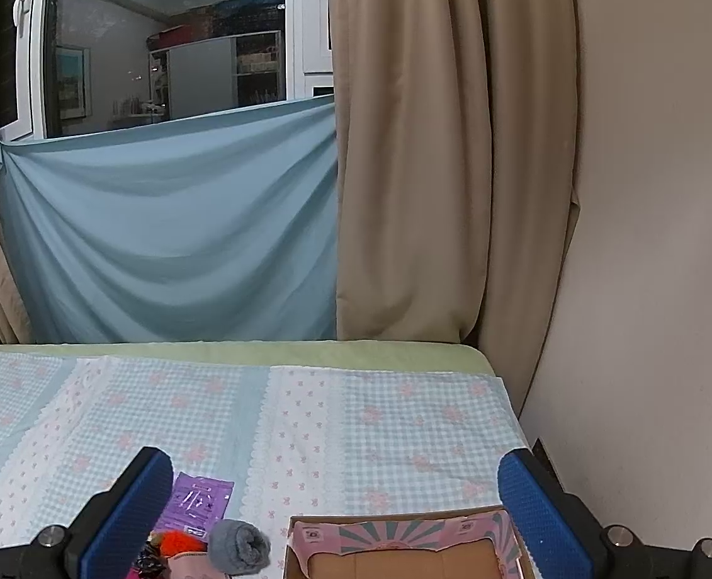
How far apart, point to point, are the spot at pixel <304, 346> and the spot at pixel <386, 399>? I need it in mm. Answer in JSON.
Answer: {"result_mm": 287}
Compare the spot at pixel <601, 307> with the spot at pixel <327, 222>: which one is closer to the camera? Answer in JSON.
Answer: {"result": "spot at pixel <601, 307>"}
Please report the distance between the lens and the spot at pixel <304, 346>. I need it in mm. Answer in JSON.
Answer: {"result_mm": 986}
What depth does the camera see the spot at pixel <38, 110> at? I need it in mm. Answer in JSON.
Answer: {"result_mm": 867}
Estimate the real-world distance between the spot at pixel <260, 280> and the spot at pixel <38, 110>. I need it in mm. Answer in JSON.
Answer: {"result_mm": 1006}
What's the range from the camera to the spot at pixel <81, 150>? I need it in mm. Answer in JSON.
Answer: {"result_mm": 928}
Quick one: depth of the spot at pixel <386, 399>? I need it in mm. Answer in JSON.
Answer: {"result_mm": 799}
